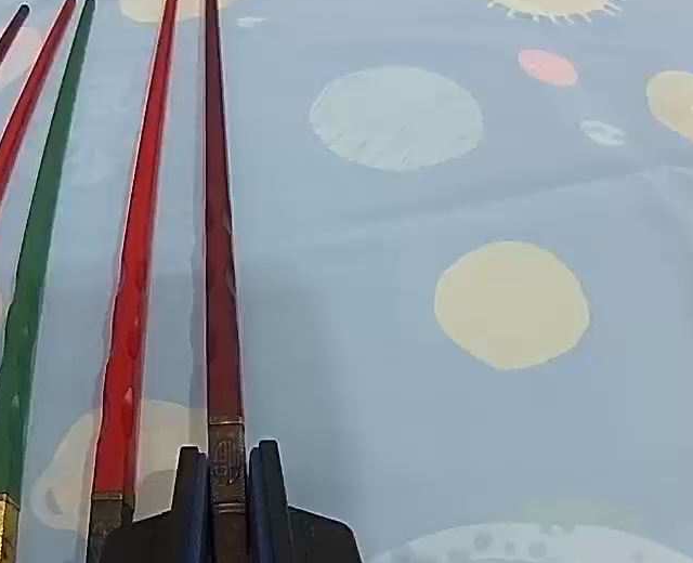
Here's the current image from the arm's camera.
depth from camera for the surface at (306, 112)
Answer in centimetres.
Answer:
19.2 centimetres
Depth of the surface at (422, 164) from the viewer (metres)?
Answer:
0.178 metres
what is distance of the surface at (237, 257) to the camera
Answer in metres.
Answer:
0.160 metres
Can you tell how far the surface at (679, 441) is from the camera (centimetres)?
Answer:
12.8 centimetres
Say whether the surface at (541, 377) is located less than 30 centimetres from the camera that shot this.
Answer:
yes
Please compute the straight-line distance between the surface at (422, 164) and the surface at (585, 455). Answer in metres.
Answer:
0.087 metres
